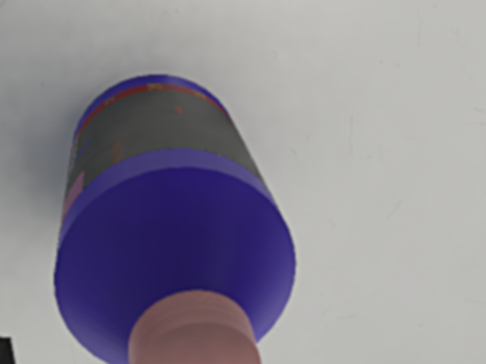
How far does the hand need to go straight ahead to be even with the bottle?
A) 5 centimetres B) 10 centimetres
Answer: A
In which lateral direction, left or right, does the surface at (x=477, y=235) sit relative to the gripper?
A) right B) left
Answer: A
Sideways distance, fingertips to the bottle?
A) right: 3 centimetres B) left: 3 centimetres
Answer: B
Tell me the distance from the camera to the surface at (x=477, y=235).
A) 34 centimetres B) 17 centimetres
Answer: A
